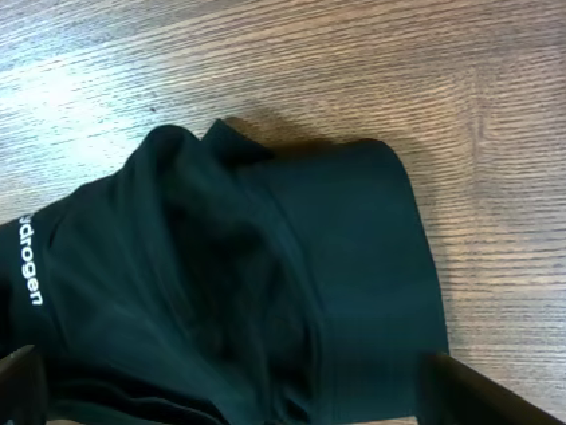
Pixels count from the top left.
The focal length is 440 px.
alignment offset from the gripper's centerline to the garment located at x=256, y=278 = right by 0.3 inches / down by 1.7 inches
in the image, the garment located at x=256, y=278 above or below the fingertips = above
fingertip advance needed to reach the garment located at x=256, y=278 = 3.9 inches
